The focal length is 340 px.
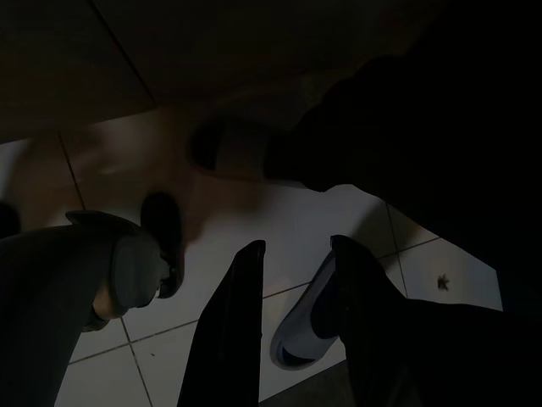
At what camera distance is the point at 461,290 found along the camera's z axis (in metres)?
0.725

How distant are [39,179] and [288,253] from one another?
1.431 ft

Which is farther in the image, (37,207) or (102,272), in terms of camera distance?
(37,207)

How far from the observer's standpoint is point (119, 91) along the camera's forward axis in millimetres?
435

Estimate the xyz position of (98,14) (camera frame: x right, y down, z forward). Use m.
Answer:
(-0.132, -0.139, 0.260)

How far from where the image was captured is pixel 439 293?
716 millimetres

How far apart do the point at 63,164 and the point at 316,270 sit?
0.475 m

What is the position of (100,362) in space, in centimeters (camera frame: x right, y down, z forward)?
(-29.9, 28.9, 59.4)

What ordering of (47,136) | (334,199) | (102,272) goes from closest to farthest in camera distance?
(102,272)
(47,136)
(334,199)

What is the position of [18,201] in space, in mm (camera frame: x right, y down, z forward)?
(-406, 7, 546)

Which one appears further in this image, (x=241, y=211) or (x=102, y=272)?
(x=241, y=211)

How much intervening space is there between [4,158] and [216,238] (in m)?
0.356

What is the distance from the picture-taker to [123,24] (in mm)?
282

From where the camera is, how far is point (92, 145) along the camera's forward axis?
1.826ft

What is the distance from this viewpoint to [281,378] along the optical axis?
664 mm

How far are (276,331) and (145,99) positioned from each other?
467 millimetres

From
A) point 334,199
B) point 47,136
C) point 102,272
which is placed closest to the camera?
point 102,272

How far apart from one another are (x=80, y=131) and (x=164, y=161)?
0.454ft

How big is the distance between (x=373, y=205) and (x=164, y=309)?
43.6 centimetres

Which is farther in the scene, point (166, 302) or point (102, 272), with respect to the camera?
point (166, 302)

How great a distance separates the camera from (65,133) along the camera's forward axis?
54.8 cm

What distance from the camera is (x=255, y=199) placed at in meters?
0.614

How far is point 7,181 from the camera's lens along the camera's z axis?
541 millimetres
